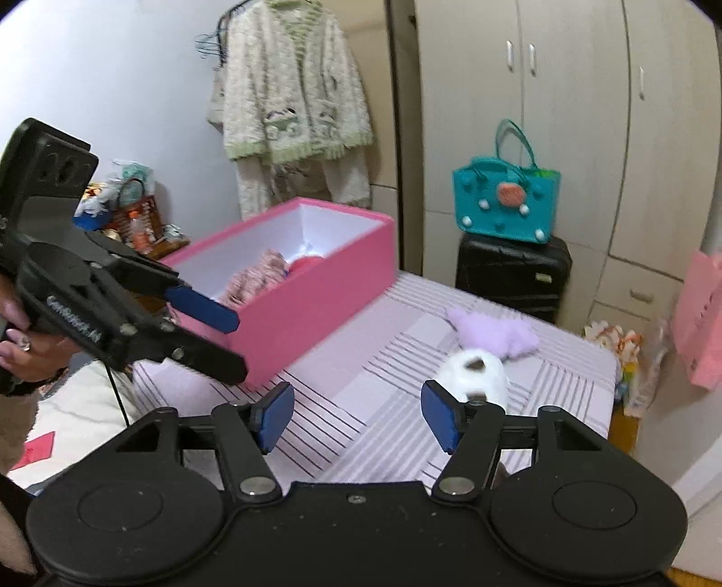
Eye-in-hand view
**More than 20 inches between the camera and point [280, 337]?**
No.

**Report the depth value at point [456, 428].**
3.8 inches.

**Which is at less depth: point [548, 365] or point [290, 103]?**
Point [548, 365].

**the depth at point [485, 279]?**
38.1 inches.

**i need the depth for point [502, 385]**
10.8 inches.

**I'm wondering how far point [502, 385] is from point [548, 365].**
5.4 inches.

**How long would a straight line from point [290, 103] to point [477, 187] be?**
26.6 inches.

**Along the viewing direction, how far away is point [477, 187]?**
34.7 inches.

